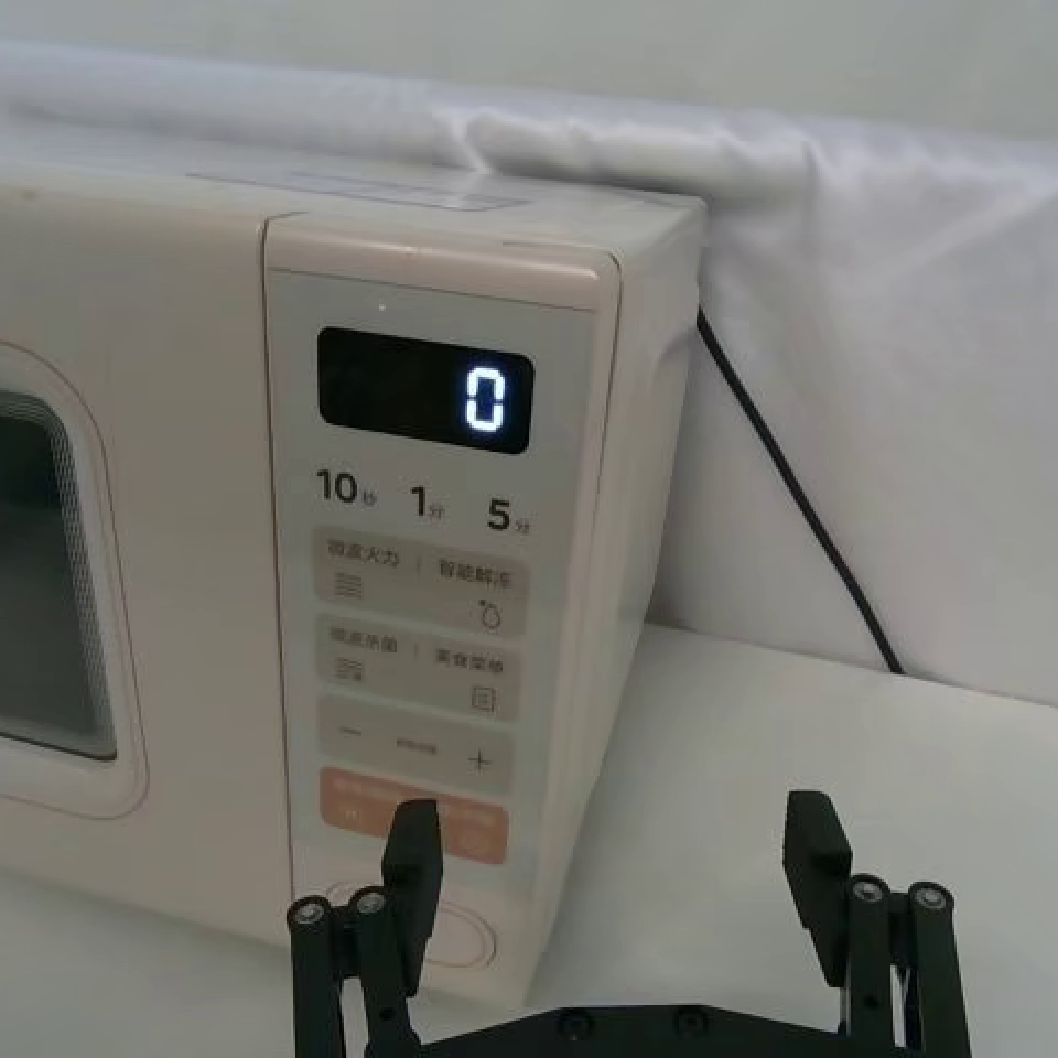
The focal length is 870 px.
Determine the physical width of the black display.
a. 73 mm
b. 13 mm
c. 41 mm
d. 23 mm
d.
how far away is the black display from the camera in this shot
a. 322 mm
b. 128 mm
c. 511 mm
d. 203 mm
d.
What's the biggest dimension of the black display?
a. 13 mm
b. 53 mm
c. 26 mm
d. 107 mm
b.
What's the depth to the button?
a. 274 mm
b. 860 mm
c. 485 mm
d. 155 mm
a.
